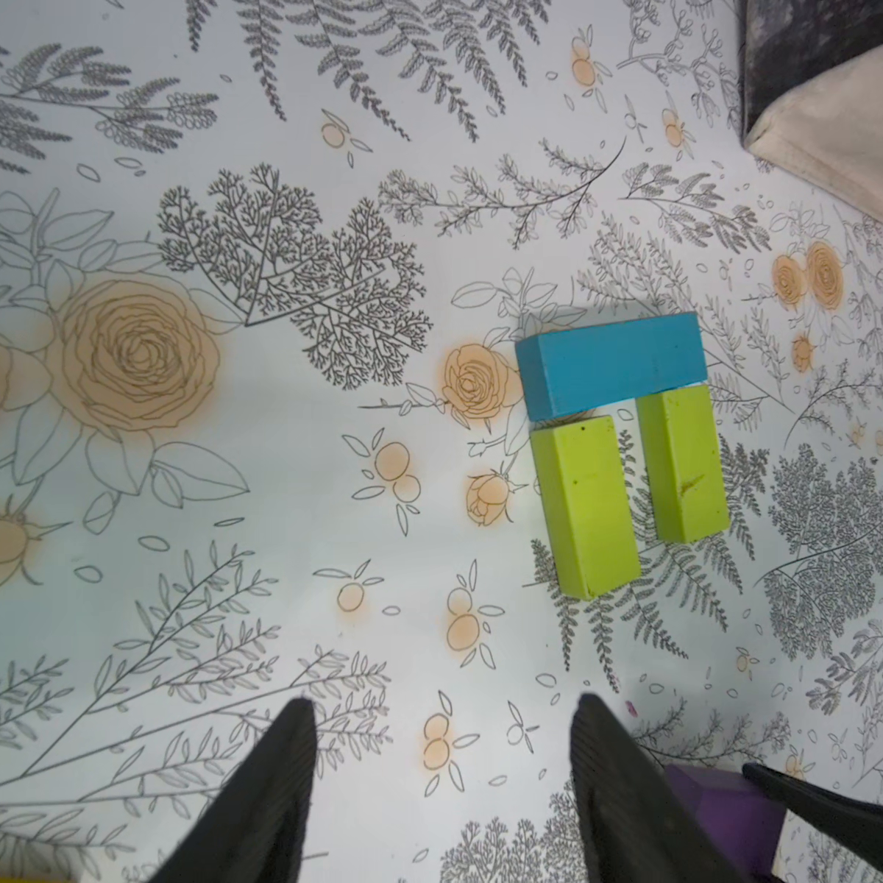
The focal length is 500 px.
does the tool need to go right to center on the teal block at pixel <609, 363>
Yes
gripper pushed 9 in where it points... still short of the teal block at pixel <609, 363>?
No
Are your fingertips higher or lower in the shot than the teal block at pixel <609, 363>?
Lower
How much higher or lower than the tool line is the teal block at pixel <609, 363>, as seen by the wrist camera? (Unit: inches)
Up by 1.0 in
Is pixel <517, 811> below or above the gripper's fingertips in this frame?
Below
